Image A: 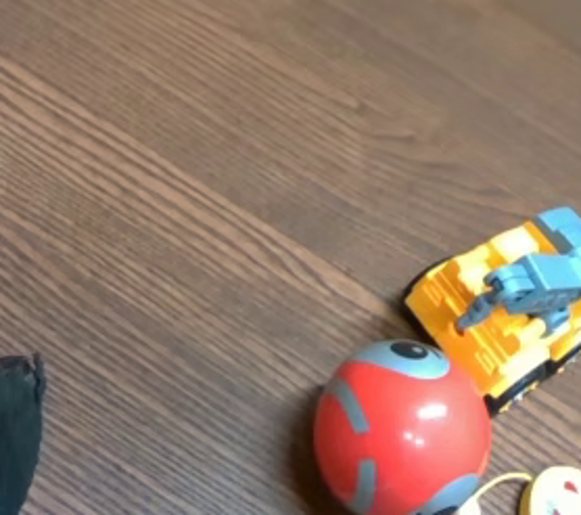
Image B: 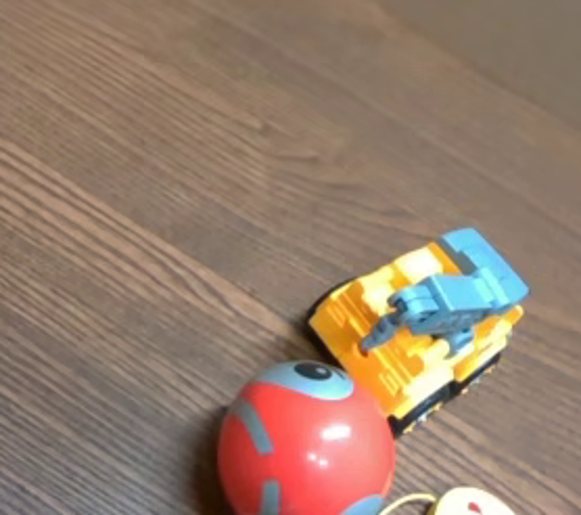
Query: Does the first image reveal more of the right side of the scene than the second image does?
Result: no
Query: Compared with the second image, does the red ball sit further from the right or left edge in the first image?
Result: left
